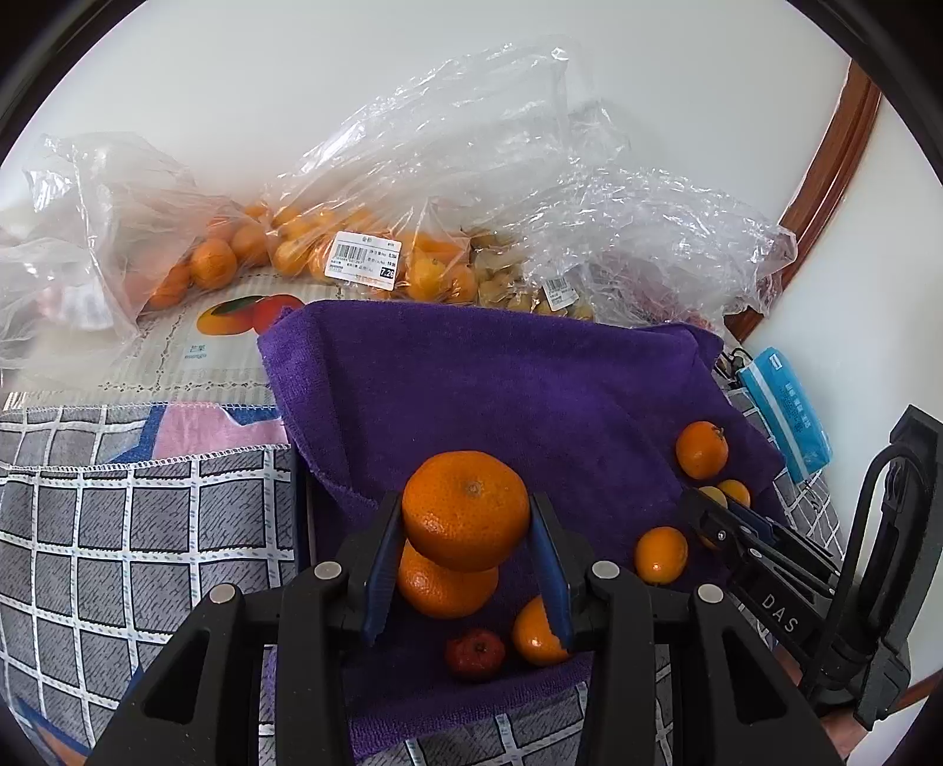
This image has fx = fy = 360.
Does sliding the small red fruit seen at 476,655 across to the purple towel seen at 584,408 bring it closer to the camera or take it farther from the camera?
Farther.
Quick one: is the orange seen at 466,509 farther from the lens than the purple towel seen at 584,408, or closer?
Closer.
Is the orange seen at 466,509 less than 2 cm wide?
No.
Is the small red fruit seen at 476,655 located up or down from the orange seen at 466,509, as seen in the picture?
Down.
